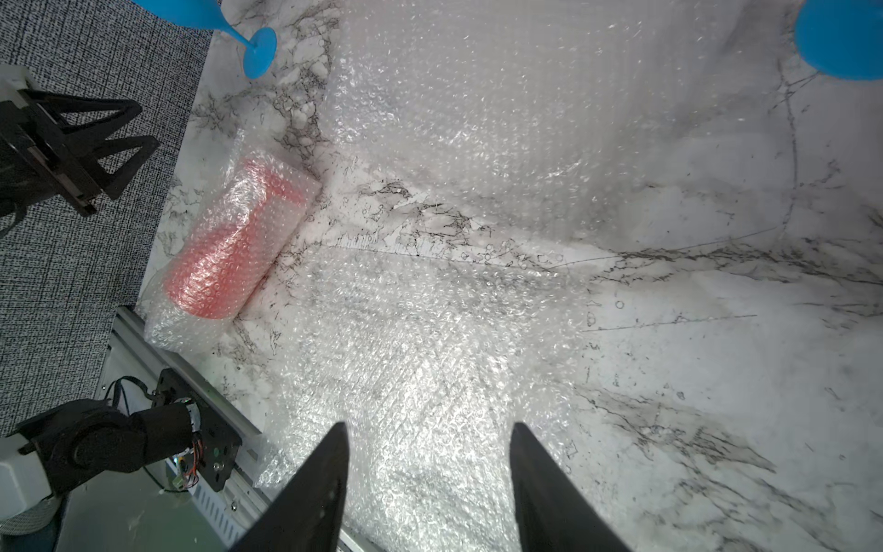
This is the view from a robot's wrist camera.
In the left-right direction, the bubble wrap at (430,351) is displaced from the claw by 2mm left.
The distance between the lens and the bubble wrap at (430,351) is 297mm.
